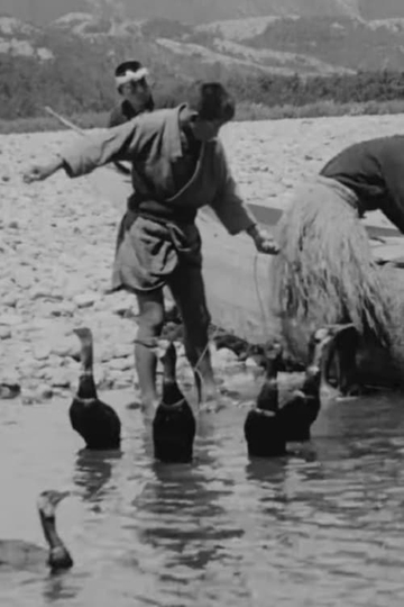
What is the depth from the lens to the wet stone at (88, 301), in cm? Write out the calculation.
Edge pixels: (73, 301), (99, 297)
Physical size across the line of sight ~ 15.5 cm
Size in the image = sqrt((99 - 73)**2 + (301 - 297)**2) = 26 px
Focal length ~ 3040 px
Depth = focal length * physical size / size in the image = 3040 * 15.5 / 26 = 1812.3 cm
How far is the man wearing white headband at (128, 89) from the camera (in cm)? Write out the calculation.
Edge pixels: (129, 60), (121, 123)
Physical size across the line of sight ~ 29.8 cm
Size in the image = sqrt((129 - 121)**2 + (123 - 60)**2) = 64 px
Depth = focal length * physical size / size in the image = 3040 * 29.8 / 64 = 1415.5 cm
